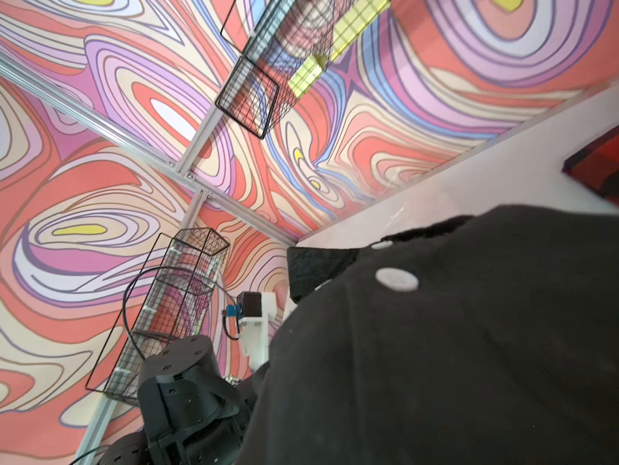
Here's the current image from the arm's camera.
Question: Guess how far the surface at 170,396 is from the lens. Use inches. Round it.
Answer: 9 inches

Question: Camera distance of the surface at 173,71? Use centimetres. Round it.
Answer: 57 centimetres

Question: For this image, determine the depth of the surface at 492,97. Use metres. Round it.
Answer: 0.52 metres

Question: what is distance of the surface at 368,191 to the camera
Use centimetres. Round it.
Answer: 76 centimetres

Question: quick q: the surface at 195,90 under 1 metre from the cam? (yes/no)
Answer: yes

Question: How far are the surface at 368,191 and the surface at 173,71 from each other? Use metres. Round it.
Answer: 0.56 metres

